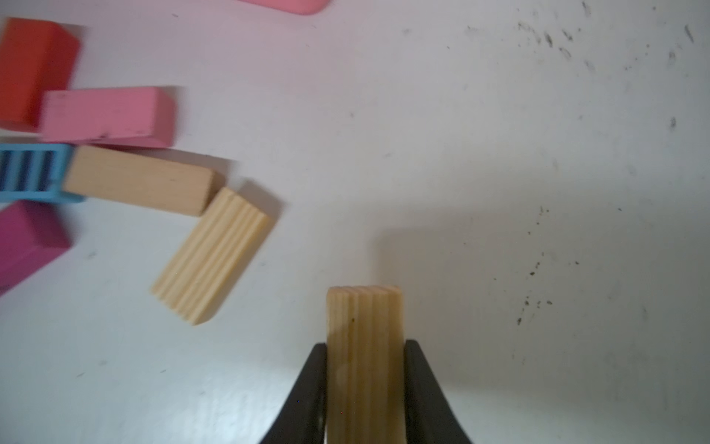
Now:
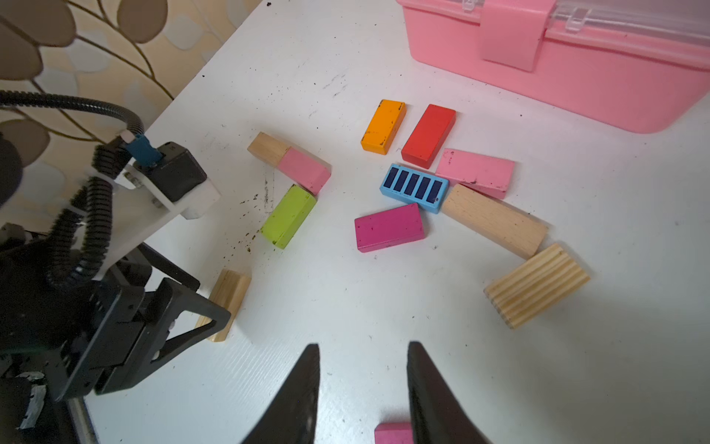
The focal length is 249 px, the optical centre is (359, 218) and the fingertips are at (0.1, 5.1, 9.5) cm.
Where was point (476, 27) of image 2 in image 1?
out of view
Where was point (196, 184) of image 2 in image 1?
out of view
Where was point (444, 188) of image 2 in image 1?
[62, 159]
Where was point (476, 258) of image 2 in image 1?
[152, 243]
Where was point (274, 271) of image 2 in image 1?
out of view
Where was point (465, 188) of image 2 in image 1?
[97, 149]
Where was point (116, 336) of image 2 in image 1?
out of view
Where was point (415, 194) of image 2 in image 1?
[15, 185]
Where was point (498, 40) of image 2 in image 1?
out of view
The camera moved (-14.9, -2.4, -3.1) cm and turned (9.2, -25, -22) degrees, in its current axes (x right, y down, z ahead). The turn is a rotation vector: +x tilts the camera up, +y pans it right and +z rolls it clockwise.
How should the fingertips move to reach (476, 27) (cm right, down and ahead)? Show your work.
In image 1: out of view, so can't triangulate
Depth by eye ≈ 22.2 cm
Right of the camera ≈ 10.4 cm
Down from the camera ≈ -15.9 cm
From the fingertips = (right, down, depth) − fingertips = (10.4, -15.9, 22.2) − (0.1, 5.1, 9.5) = (10.3, -21.0, 12.7) cm
Between the fingers? no
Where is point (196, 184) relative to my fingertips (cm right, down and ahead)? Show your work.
In image 1: out of view, so can't triangulate
Depth by eye ≈ 19.6 cm
Right of the camera ≈ -12.8 cm
Down from the camera ≈ -2.5 cm
From the fingertips = (right, down, depth) − fingertips = (-12.8, -2.5, 19.6) − (0.1, 5.1, 9.5) = (-12.9, -7.6, 10.1) cm
Between the fingers? no
